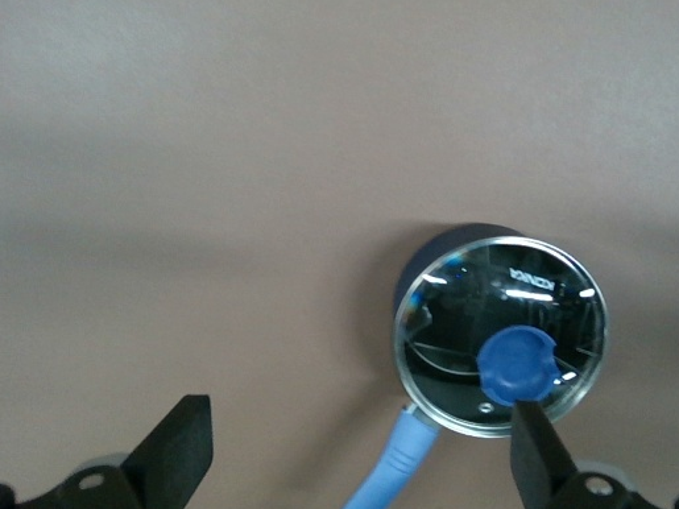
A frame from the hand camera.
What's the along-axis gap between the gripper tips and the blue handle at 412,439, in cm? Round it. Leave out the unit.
25
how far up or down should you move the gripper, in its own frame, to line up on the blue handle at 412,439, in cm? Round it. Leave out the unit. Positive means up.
-13
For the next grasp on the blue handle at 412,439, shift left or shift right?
right
